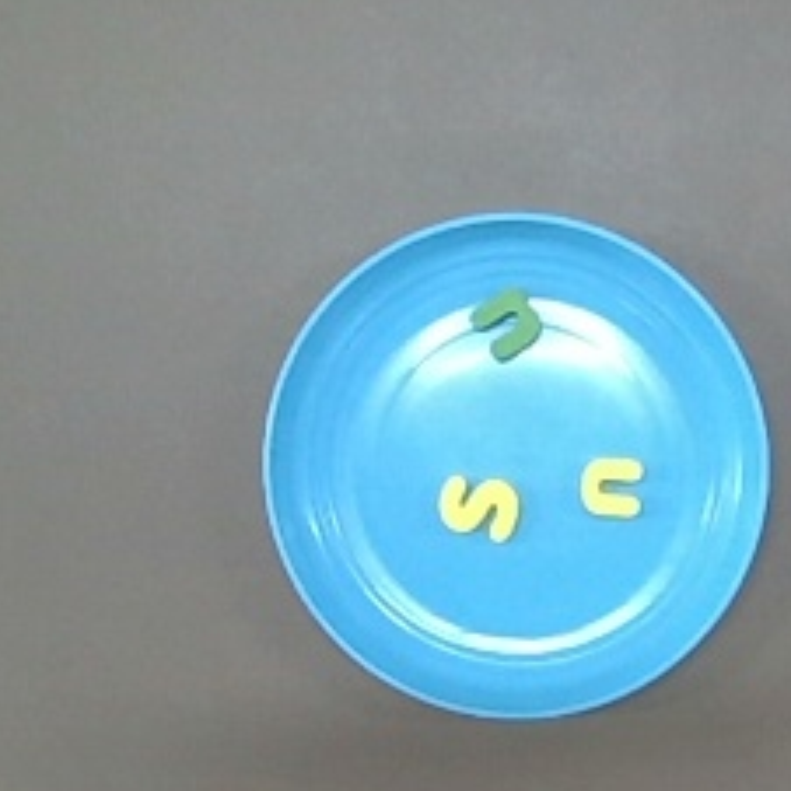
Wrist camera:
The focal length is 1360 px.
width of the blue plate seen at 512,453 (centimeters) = 19.9
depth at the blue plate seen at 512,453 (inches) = 21.6
